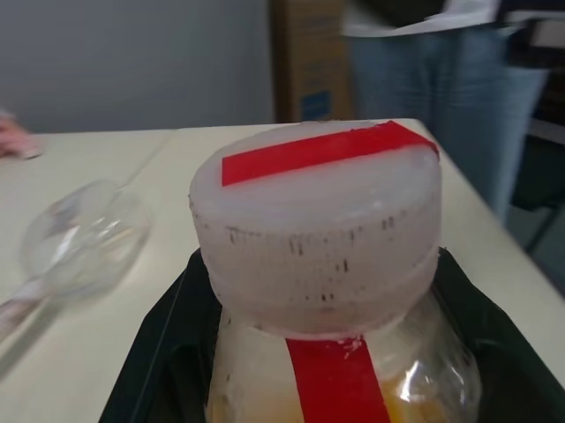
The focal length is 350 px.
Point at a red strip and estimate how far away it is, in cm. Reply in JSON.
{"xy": [320, 152], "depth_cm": 6.3}
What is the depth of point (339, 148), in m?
0.063
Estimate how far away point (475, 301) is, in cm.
6.6
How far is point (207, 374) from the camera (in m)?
0.065
